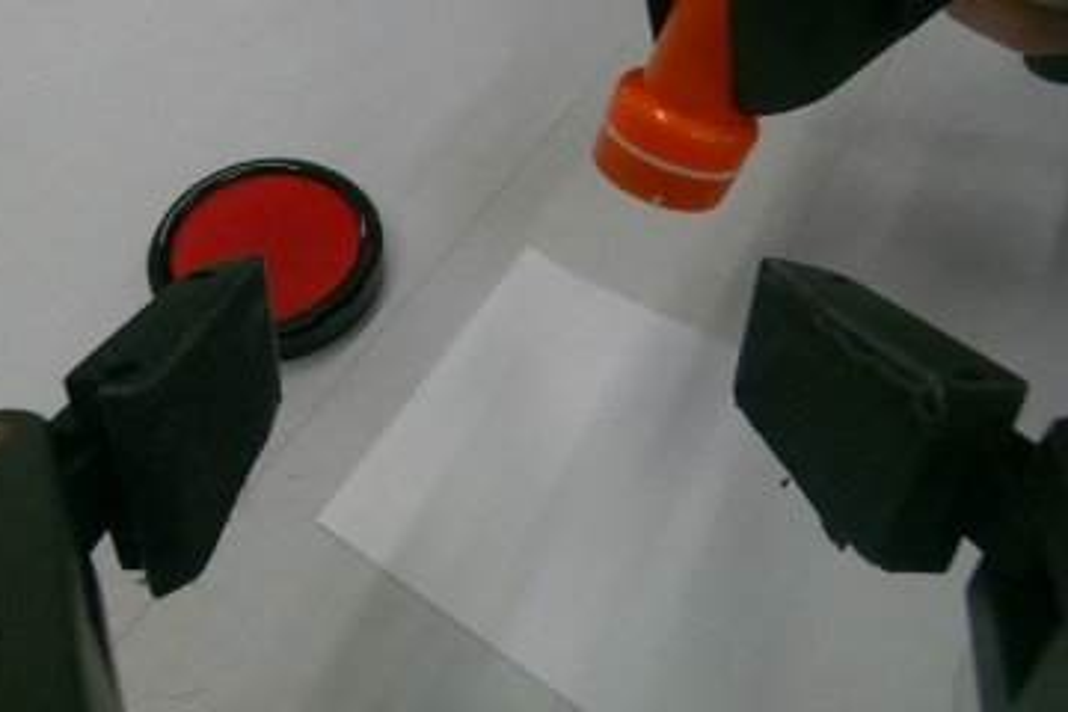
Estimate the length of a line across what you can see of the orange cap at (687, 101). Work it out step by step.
Actual size ≈ 2.3 cm
Endpoints: (630, 72), (755, 135)
Size in pixels = sqrt((755 - 630)^2 + (135 - 72)^2) = 140 px
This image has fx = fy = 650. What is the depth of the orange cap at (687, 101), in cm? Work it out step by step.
Depth = focal length * actual size / size in pixels = 650 * 2.3 / 140 = 10.7 cm
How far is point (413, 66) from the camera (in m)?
0.250
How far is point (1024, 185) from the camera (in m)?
0.227
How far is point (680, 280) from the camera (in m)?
0.204
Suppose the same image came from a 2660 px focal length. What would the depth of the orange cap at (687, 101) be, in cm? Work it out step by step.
Depth = focal length * actual size / size in pixels = 2660 * 2.3 / 140 = 43.7 cm
